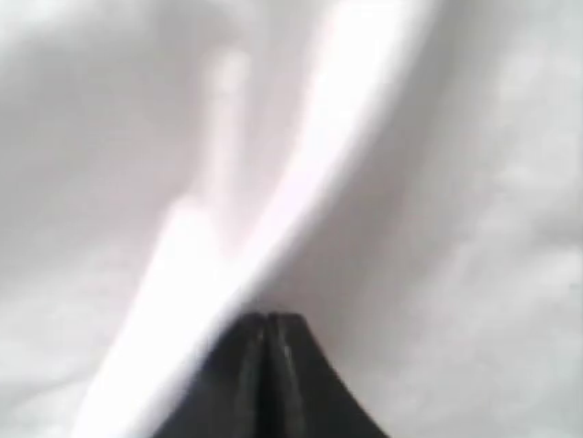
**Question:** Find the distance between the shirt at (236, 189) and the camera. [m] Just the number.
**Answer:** 0.130

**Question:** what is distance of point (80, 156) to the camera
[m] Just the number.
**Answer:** 0.124

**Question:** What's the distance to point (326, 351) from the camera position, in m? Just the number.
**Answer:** 0.136

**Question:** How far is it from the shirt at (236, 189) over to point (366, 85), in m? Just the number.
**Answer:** 0.032

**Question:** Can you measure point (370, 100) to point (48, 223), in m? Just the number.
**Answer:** 0.066

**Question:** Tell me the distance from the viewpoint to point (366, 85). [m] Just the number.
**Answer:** 0.131

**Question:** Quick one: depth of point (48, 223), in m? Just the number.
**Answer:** 0.125

